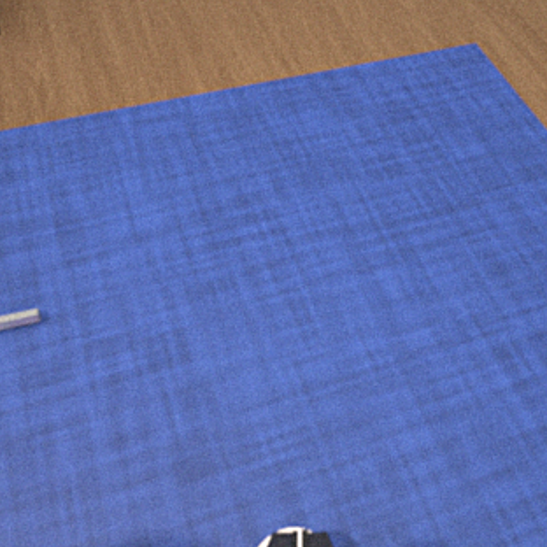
(1) depth check: the spot at pixel [539, 258] vs the spot at pixel [49, 0], which is farther
Solution: The spot at pixel [49, 0]
(2) Relative to the camera, is the spot at pixel [428, 160] farther off than the spot at pixel [158, 9]? Write 1 for yes and 0 for no.
Solution: 0
(3) If you stretched a string from the spot at pixel [374, 428] straight to the spot at pixel [49, 0], how long would it be? In mm, please. A rough figure will do.
Solution: About 1917 mm
(4) Checking: how far is the spot at pixel [437, 71] from my camera right now? In mm, please. A rough figure will do.
Solution: About 340 mm
(5) In terms of distance from the camera, by what margin does the spot at pixel [111, 195] exceed the spot at pixel [374, 428]? In mm, please. A rough figure will do.
Solution: About 73 mm
